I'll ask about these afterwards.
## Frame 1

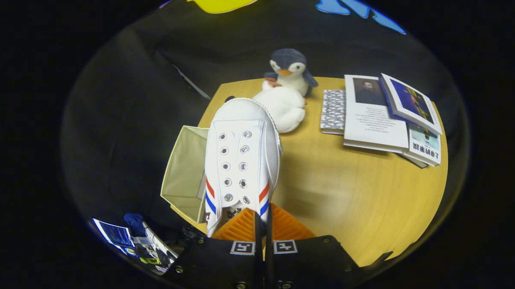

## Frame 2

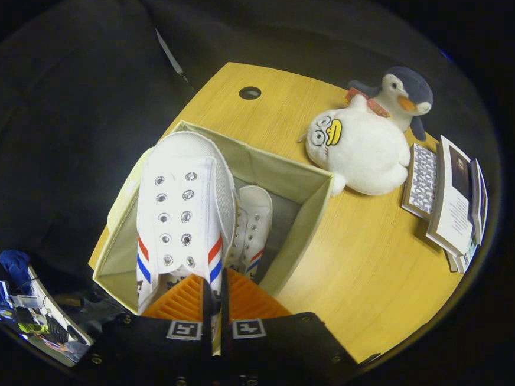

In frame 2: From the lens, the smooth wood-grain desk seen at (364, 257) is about 0.316 m away.
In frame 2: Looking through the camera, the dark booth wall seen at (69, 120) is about 0.379 m away.
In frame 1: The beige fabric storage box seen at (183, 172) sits 0.444 m from the camera.
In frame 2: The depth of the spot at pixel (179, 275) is 0.118 m.
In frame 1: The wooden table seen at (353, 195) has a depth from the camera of 0.281 m.
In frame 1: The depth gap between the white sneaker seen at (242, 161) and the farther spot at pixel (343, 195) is 0.170 m.
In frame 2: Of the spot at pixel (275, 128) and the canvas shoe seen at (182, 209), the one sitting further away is the spot at pixel (275, 128).
